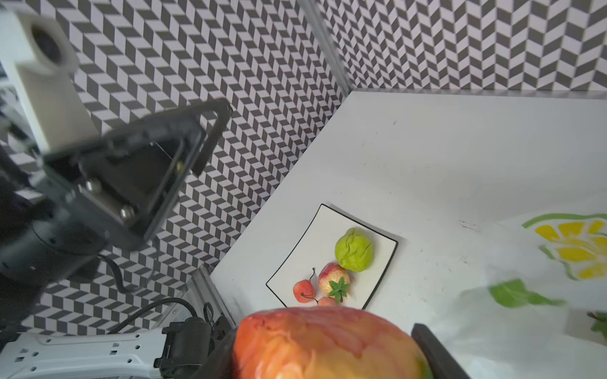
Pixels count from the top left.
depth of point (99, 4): 48.4 centimeters
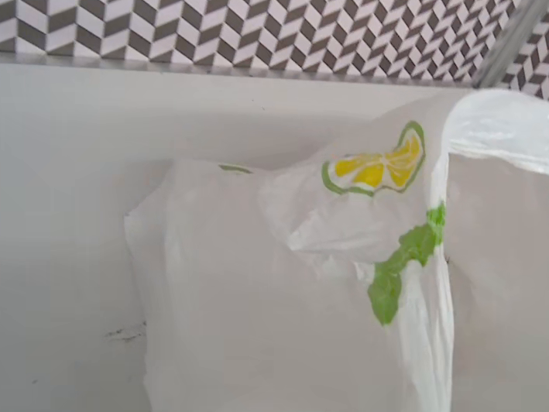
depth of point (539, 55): 75.0 centimeters
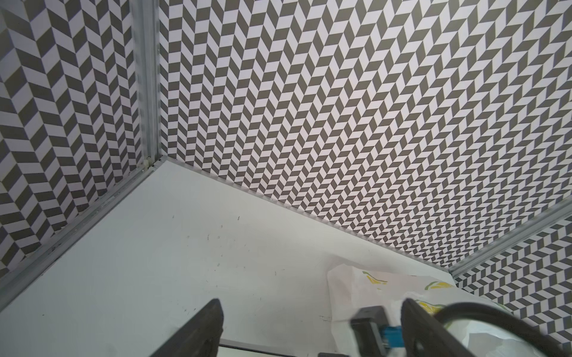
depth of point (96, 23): 30.7 centimeters
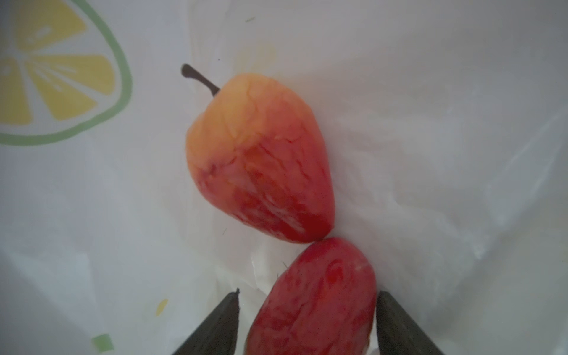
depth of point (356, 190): 9.3 centimeters
